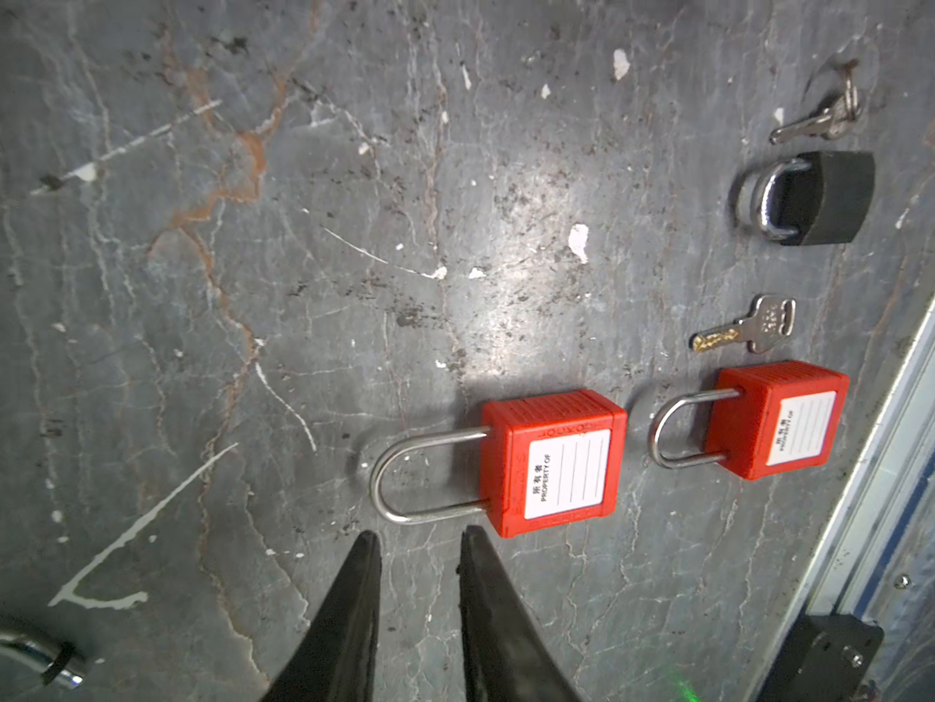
right or left: to end up in the horizontal centre of the frame, which way does the loose key near x=747, y=331 move?
A. right B. left
B. left
In camera terms, the target is the black padlock near x=814, y=198: what left/right, up/down and forward/back move should the red padlock near x=552, y=465 make to get there?
A. left by 101mm, then down by 86mm, then forward by 14mm B. right by 101mm, then down by 86mm, then forward by 14mm C. right by 101mm, then up by 86mm, then forward by 14mm D. left by 101mm, then up by 86mm, then forward by 14mm
C. right by 101mm, then up by 86mm, then forward by 14mm
If you start at the black padlock near x=814, y=198 and move toward the loose key near x=747, y=331 in the picture, do you go down or up?
A. down B. up
A. down
Would a 40mm forward shift leave the gripper's fingertips short of the loose key near x=747, y=331?
A. Yes B. No
A. Yes
